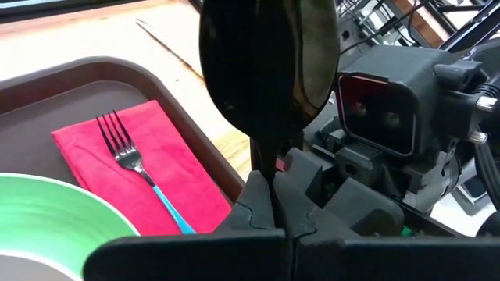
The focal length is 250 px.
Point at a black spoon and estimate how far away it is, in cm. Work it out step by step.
Pixel: (269, 46)
Edge pixels: (209, 93), (330, 93)
Apparent span = 330 - 209 = 121 px
Real span: about 4.2 cm
Distance from the camera = focal length * real span / apparent span = 250 * 4.2 / 121 = 8.7 cm
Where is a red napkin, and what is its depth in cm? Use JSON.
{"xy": [173, 166], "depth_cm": 30.2}
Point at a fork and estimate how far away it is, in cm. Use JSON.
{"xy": [126, 153], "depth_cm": 28.3}
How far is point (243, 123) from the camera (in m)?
0.091
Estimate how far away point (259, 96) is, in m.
0.087
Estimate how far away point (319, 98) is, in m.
0.089
